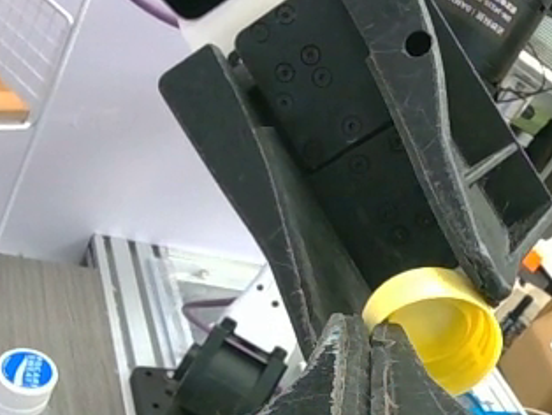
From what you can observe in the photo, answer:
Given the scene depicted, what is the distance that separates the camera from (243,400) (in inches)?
21.16

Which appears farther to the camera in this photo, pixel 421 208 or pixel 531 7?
pixel 531 7

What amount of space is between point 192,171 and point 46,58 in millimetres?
368

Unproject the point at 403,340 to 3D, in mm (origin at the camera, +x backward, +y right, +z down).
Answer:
(-120, 23, 24)

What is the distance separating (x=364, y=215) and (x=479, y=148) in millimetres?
42

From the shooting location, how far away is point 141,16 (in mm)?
700

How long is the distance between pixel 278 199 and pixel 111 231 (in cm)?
68.9

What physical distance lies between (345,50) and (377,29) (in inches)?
0.93

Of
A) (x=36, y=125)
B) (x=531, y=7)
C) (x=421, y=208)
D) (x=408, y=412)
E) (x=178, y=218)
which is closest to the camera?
(x=408, y=412)

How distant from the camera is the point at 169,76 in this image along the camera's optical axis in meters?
0.221

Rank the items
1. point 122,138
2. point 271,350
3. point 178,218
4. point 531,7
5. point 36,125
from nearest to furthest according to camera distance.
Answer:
point 531,7
point 36,125
point 271,350
point 122,138
point 178,218

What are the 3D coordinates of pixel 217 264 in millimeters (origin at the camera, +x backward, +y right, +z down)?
(-908, -73, 74)

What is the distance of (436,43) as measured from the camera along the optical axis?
188 millimetres

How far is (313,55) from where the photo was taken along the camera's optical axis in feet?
0.720

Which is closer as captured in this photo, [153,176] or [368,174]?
[368,174]

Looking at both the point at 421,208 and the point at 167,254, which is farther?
the point at 167,254

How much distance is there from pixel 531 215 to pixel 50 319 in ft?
1.932

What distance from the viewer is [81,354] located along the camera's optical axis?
68.2 cm

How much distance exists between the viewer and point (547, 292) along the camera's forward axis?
2.992 meters

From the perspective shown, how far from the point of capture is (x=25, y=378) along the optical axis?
0.360 m

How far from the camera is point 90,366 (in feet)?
2.208

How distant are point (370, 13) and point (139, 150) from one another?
62.3 cm

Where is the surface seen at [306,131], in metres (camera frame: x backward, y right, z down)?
(-0.223, 0.010, -0.024)
